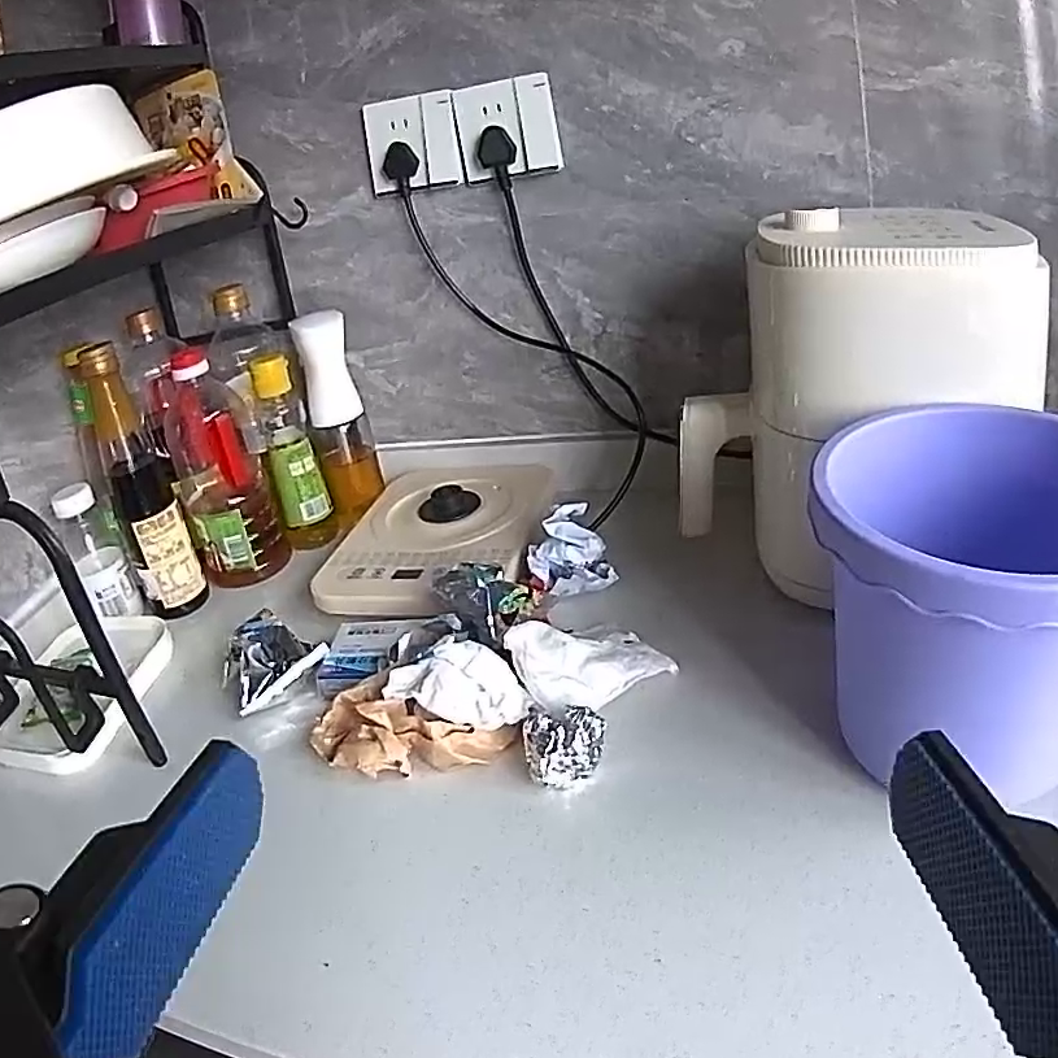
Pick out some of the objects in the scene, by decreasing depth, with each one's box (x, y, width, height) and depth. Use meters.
- soy sauce bottle: [75, 343, 134, 276]; 0.607 m
- crumpled white tissue: [527, 502, 91, 95]; 0.587 m
- crumpled white tissue: [504, 621, 175, 92]; 0.472 m
- crumpled white tissue: [383, 639, 147, 89]; 0.455 m
- crumpled brown paper: [310, 672, 212, 104]; 0.446 m
- white air fryer: [679, 208, 370, 400]; 0.432 m
- crumpled foil ball: [522, 706, 83, 83]; 0.424 m

